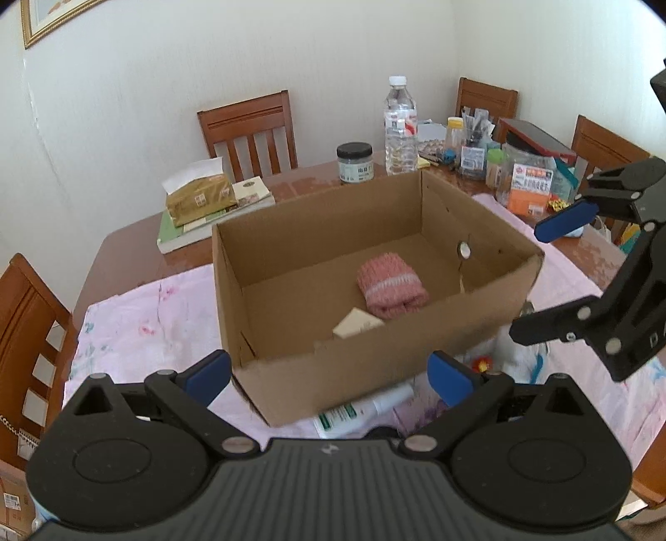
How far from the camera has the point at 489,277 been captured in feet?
1.101

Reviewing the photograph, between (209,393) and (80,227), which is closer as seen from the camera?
(209,393)

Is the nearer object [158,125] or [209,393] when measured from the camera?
[209,393]

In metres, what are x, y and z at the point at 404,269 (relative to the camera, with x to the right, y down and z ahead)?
(0.088, -0.012, 0.358)

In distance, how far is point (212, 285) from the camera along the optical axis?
1.393 ft

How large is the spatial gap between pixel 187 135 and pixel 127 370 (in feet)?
3.782

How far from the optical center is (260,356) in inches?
12.91

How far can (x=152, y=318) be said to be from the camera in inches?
15.11

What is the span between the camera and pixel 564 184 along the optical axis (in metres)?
0.623

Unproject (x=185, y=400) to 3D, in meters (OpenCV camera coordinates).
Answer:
(-0.042, 0.035, 0.078)

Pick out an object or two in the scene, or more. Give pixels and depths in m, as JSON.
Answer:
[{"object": "white tube", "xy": [362, 411], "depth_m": 0.251}]

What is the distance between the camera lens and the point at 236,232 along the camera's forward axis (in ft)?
1.189

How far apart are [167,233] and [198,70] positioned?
0.921m

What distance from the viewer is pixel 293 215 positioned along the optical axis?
37.8 centimetres

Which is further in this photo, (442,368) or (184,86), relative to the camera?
(184,86)

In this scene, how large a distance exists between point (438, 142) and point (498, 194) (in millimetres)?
332

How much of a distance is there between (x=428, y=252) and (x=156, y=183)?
4.155 feet

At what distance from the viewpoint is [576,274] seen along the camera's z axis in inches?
13.98
